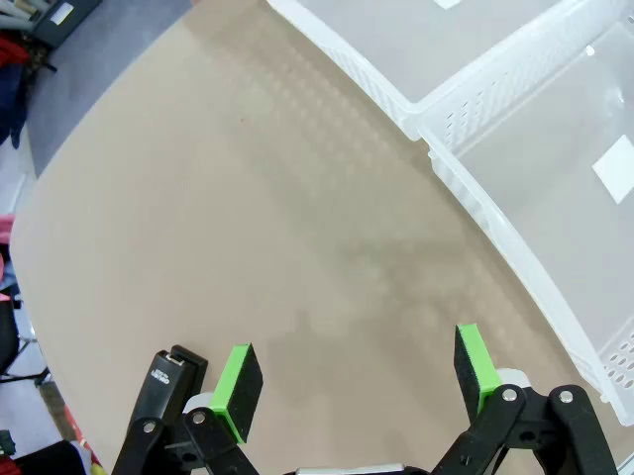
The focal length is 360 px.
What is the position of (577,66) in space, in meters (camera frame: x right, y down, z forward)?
(0.213, -0.146, 0.216)

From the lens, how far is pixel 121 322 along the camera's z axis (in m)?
0.293

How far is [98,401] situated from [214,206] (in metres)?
0.239

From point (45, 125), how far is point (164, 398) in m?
2.355

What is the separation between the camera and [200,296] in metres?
0.274

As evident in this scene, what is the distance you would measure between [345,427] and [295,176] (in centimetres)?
18.9

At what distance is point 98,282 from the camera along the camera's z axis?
0.304 metres

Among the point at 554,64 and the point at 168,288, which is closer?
the point at 554,64

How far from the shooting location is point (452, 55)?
0.795 feet

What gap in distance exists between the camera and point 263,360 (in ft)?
0.844

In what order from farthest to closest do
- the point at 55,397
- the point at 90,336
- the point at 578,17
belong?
the point at 55,397, the point at 90,336, the point at 578,17

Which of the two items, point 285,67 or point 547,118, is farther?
point 285,67

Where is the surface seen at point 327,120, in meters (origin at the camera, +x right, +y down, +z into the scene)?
(0.007, -0.094, 0.263)

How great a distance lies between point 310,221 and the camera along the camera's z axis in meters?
0.259

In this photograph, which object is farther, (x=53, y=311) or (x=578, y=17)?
(x=53, y=311)

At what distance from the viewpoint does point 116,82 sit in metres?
0.326

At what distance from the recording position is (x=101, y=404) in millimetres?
293

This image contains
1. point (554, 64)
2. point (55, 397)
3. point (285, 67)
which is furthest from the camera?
point (55, 397)

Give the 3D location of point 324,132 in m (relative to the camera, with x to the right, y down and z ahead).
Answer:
(0.004, -0.084, 0.263)

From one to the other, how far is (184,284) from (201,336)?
45 mm

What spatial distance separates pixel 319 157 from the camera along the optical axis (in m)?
0.262

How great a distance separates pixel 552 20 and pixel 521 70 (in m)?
0.043

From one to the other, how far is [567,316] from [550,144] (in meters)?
0.138
